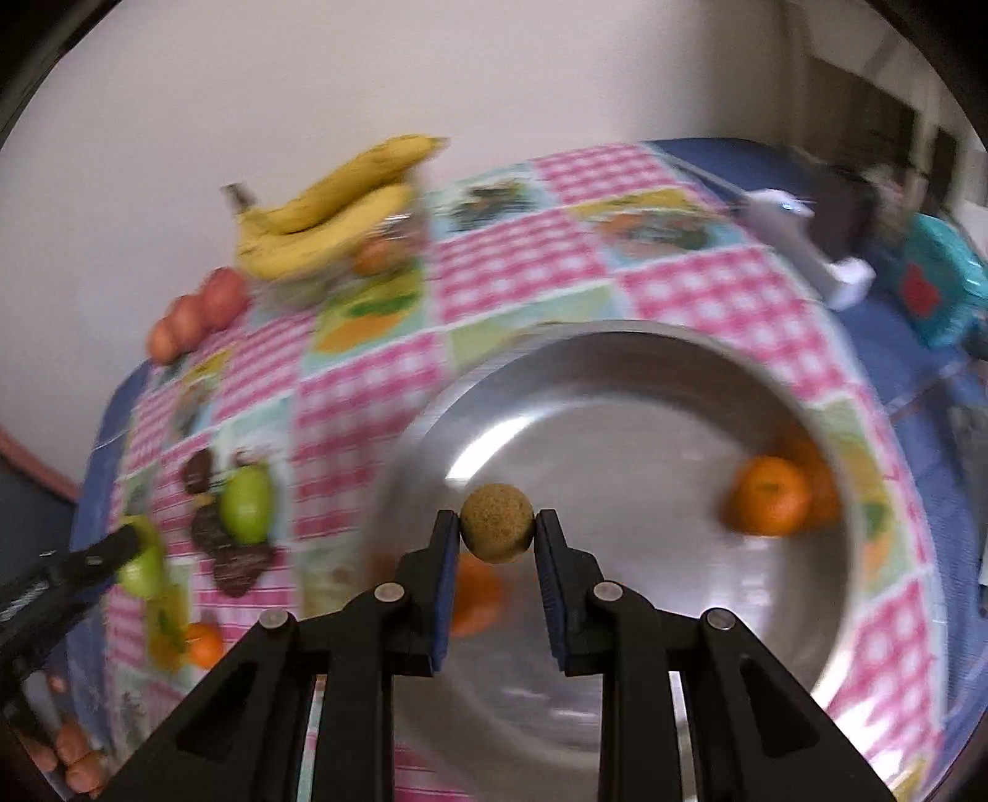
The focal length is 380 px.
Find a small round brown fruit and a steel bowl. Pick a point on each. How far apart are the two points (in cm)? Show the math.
Small round brown fruit: pixel (498, 537), depth: about 11.4 cm
Steel bowl: pixel (618, 363), depth: about 18.7 cm
Offset in the image plane: about 9.2 cm
Depth offset = 18.7 - 11.4 = 7.3 cm
Total distance = sqrt(offset in the image plane^2 + depth offset^2) = sqrt(9.2^2 + 7.3^2) = 11.7 cm
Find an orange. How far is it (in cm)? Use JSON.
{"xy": [204, 645], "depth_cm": 16.3}
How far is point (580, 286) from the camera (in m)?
0.233
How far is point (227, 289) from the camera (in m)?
0.354
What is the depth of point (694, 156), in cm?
30.1
